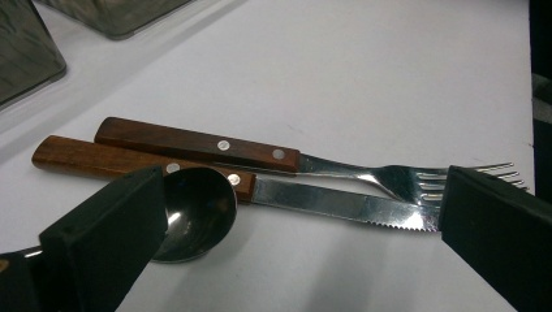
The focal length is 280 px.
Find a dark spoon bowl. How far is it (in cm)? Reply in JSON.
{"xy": [195, 211], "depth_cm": 11.4}
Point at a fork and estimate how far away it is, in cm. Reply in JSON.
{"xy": [363, 174], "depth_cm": 14.3}
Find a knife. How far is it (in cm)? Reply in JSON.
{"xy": [339, 202], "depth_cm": 13.1}
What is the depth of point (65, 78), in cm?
16.3
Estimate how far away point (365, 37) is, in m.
0.228
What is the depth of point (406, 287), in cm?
11.6
